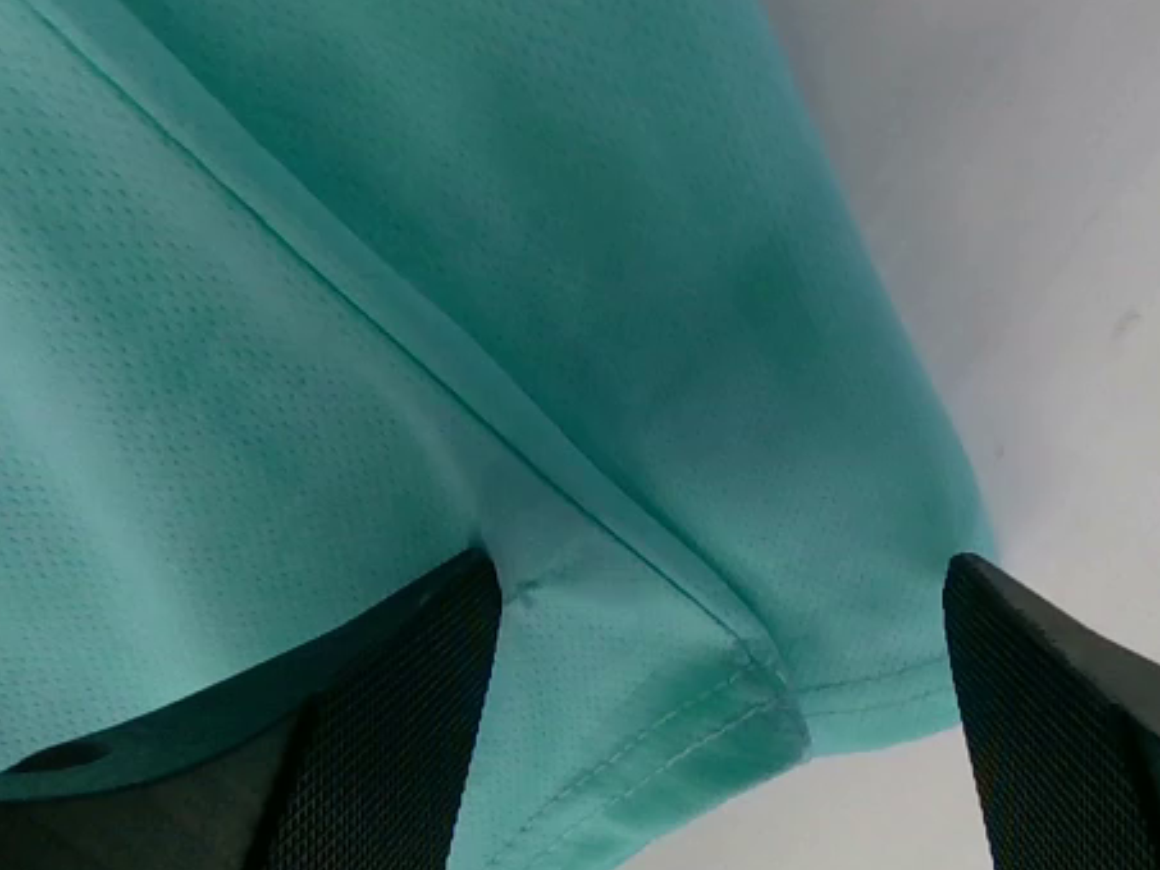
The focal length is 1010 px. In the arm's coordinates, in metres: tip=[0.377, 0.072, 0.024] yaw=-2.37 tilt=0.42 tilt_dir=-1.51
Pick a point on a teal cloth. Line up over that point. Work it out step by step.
Teal cloth: at (377, 216)
Spot straight below the gripper: (704, 545)
Gap right in the picture: about -0.038 m
Gap up in the picture: about 0.054 m
Picture right, in the arm's axes = (cos(yaw), sin(yaw)) = (cos(-2.37), sin(-2.37)) = (-0.717, -0.697)
Picture up, in the arm's axes = (-sin(yaw), cos(yaw)) = (0.697, -0.717)
Move = gap right * picture right + gap up * picture up = -0.038 * (-0.717, -0.697) + 0.054 * (0.697, -0.717) = (0.065, -0.012) m
Goal = tip + move = (0.377, 0.072) + (0.065, -0.012) = (0.442, 0.060) m
Length of the move = sqrt(0.065^2 + (-0.012)^2) = 0.066 m
Lined up before the move (within 0.02 m)? 0.066 >= 0.02, so no
